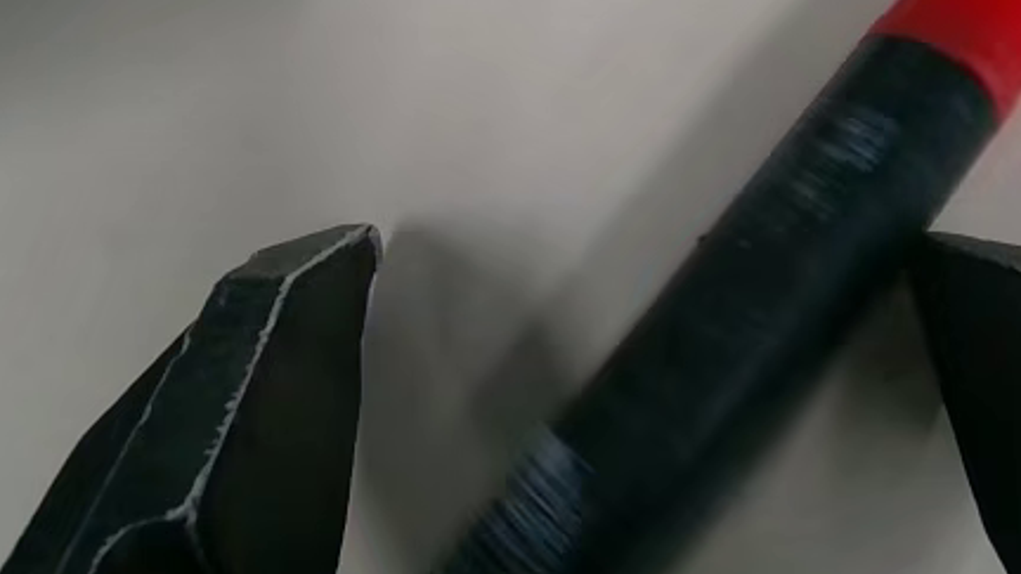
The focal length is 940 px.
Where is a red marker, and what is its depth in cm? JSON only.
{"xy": [740, 331], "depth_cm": 8.5}
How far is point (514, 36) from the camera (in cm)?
12.4
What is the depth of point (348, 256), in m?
0.091
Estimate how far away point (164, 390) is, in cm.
6.5
